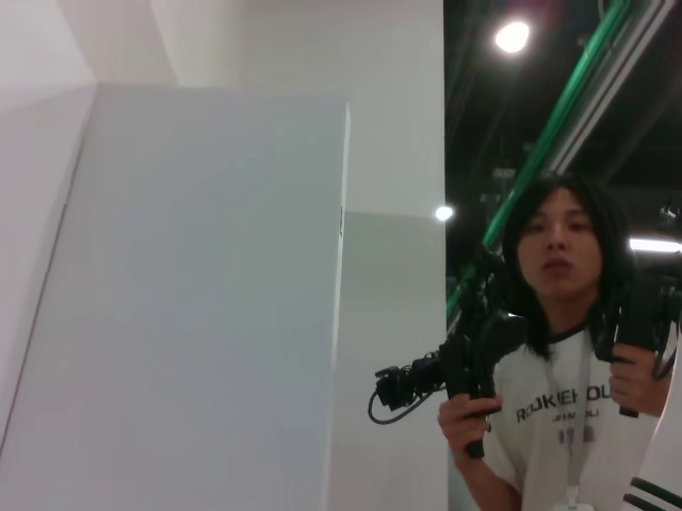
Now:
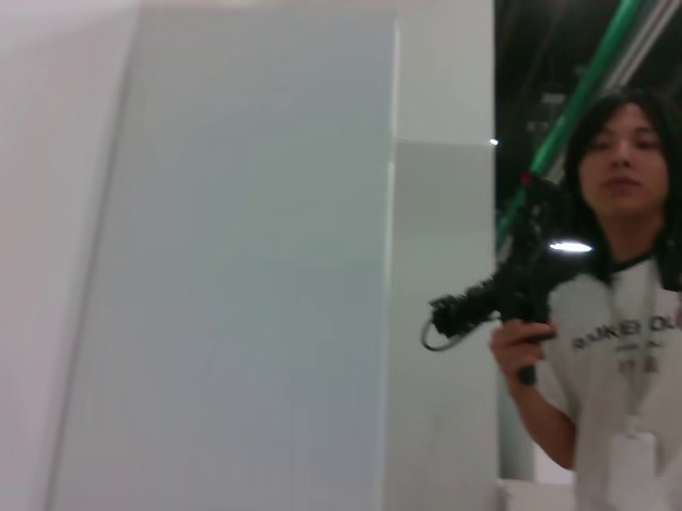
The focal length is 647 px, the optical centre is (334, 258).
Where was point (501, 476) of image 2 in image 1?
out of view
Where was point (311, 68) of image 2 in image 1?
[261, 141]
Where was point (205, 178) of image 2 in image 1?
[150, 243]
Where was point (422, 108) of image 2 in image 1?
[375, 178]
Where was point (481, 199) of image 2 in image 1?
[431, 268]
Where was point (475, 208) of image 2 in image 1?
[426, 276]
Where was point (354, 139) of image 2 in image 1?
[300, 210]
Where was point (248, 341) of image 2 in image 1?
[185, 410]
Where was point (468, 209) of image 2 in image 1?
[419, 277]
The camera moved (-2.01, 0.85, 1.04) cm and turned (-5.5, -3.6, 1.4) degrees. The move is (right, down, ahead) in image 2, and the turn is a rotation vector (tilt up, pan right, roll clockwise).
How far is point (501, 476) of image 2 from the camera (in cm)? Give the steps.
In image 1: out of view, so can't triangulate
Depth: about 209.1 cm
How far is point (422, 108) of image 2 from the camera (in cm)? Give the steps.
In image 1: (375, 178)
Lens distortion: small
With the camera's turn undone = (375, 178) rotated by (5.5, 3.6, -1.4) degrees = (414, 112)
Parallax in x = 414 - 422 = -8 px, too small to triangulate
Depth: about 216.7 cm
